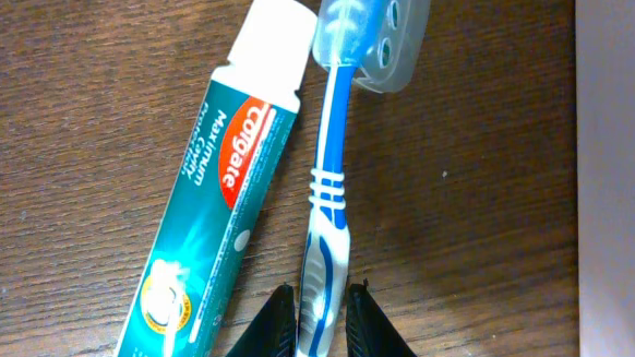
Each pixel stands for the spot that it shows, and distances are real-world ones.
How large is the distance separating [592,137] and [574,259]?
0.034 m

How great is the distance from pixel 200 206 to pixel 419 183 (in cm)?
5.8

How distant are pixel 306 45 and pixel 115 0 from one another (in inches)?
2.23

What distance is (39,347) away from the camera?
110 millimetres

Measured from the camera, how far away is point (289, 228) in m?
0.102

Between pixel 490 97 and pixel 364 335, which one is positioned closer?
pixel 364 335

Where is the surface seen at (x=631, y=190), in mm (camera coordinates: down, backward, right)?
(3, -94, 86)

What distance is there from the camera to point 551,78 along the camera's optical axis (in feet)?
0.308

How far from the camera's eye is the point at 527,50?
94mm

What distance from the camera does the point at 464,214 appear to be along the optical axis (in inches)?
3.89

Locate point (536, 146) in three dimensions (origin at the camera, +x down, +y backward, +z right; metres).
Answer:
(-0.009, -0.096, 0.060)

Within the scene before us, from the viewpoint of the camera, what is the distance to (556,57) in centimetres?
9.3

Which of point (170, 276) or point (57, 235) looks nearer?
point (170, 276)

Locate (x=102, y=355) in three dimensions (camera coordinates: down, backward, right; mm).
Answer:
(54, -109, -66)

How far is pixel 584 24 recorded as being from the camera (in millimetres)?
90

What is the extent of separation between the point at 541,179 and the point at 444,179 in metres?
0.027

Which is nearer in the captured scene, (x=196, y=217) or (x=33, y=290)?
(x=196, y=217)

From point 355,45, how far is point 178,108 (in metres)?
0.054

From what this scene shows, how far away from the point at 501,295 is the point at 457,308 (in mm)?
13

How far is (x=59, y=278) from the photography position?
0.352ft

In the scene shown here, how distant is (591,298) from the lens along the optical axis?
0.318 feet
